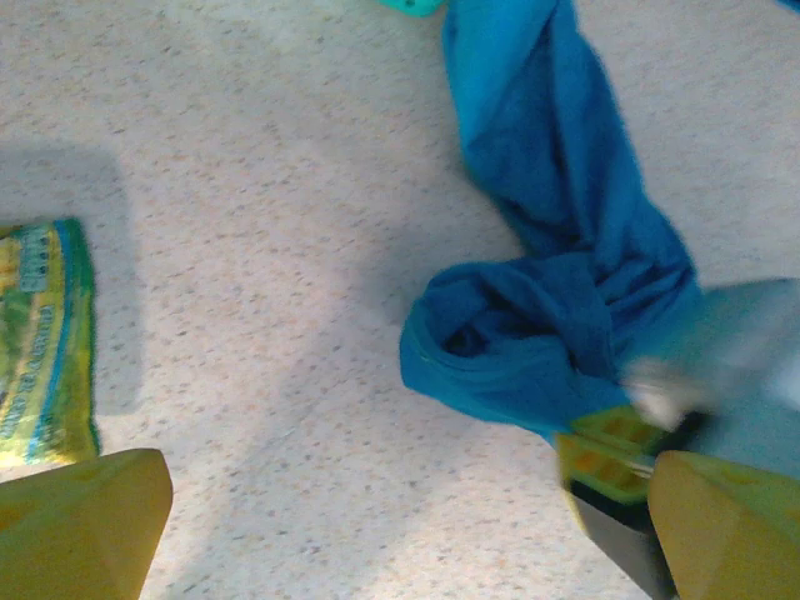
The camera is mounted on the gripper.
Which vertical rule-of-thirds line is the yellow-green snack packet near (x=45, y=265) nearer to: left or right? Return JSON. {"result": "left"}
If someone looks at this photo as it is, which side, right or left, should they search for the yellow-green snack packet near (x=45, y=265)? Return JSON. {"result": "left"}
